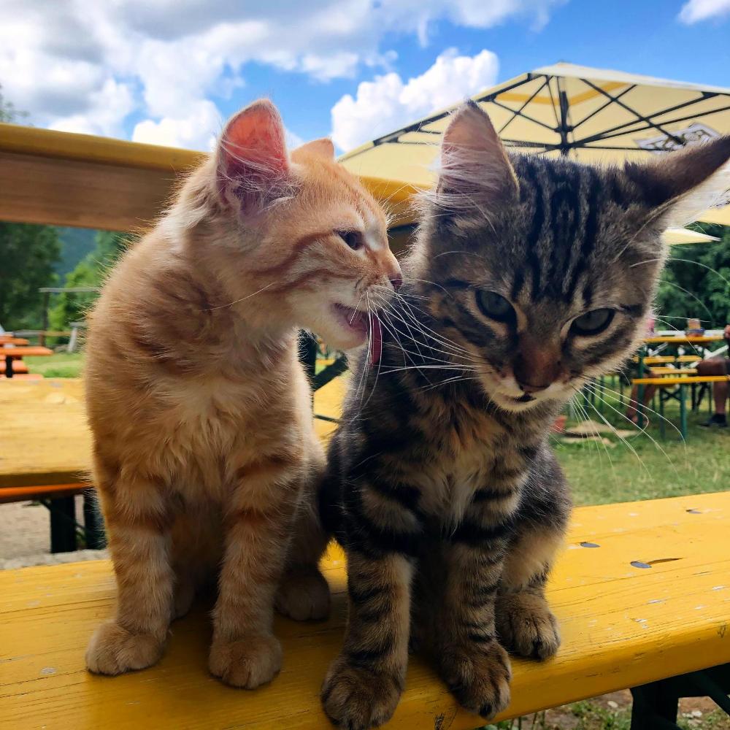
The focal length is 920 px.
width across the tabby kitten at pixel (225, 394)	4.0 inches
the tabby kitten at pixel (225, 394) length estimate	10.2 inches
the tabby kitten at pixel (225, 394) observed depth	16.4 inches
